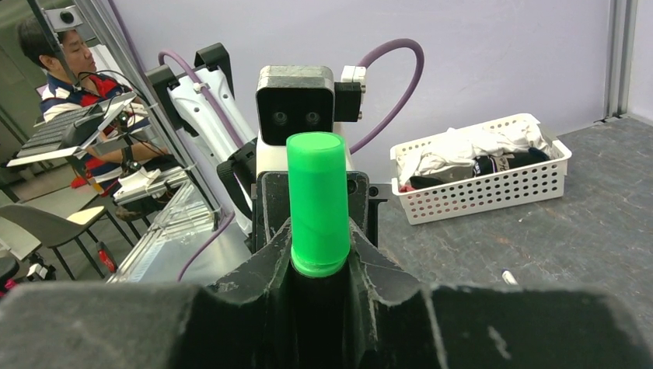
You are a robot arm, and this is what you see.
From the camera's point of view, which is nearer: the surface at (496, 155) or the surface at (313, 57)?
surface at (496, 155)
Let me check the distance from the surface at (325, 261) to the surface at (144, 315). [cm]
6.3
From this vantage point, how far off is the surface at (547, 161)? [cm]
54.3
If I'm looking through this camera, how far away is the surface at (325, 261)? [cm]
9.3
